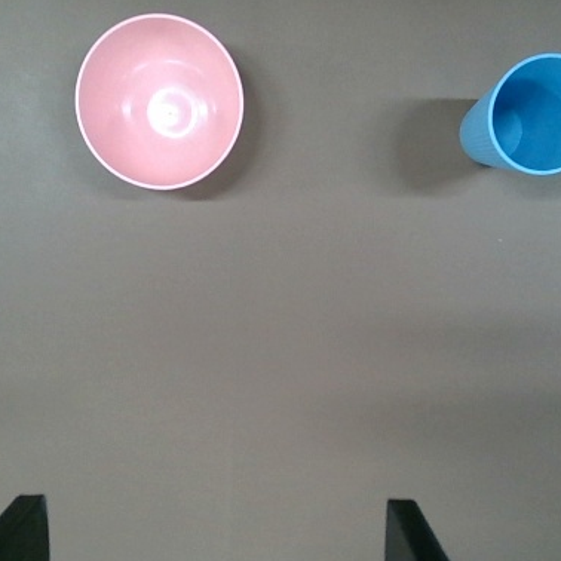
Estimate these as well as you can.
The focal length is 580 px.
Pushing the blue plastic cup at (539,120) rightward: does that bring it nearer the image centre?
No
Gust hitting the blue plastic cup on its centre-facing side: would it move right or left in the photo?
Right
